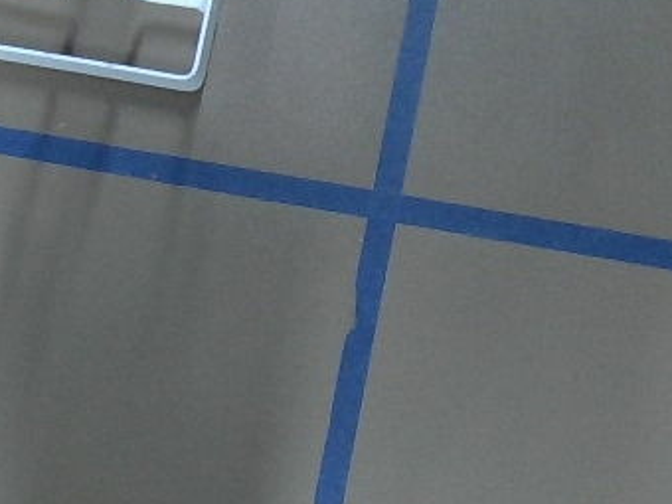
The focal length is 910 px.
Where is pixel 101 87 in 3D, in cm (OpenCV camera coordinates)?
(-8.3, -5.8, 32.4)

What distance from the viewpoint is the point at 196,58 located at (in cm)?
31.6

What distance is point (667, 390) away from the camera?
313 mm

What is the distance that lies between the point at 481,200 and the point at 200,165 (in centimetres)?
9.8

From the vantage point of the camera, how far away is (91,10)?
0.32m

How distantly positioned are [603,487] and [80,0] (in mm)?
248

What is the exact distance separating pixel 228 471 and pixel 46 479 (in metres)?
0.07

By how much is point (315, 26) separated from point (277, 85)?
0.03 m

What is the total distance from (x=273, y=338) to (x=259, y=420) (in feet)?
0.09

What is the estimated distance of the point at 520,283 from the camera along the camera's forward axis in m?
0.32

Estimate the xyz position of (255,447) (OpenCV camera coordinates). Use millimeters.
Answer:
(-28, 68, 313)

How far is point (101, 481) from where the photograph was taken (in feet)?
1.03

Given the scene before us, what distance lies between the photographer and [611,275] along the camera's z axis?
1.038 feet

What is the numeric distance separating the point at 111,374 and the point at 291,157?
0.325ft

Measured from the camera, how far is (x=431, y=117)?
0.32 metres

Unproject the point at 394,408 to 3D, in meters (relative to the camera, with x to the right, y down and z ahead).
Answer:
(0.020, 0.054, 0.314)

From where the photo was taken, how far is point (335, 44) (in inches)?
12.75

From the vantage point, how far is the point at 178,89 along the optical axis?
1.053ft
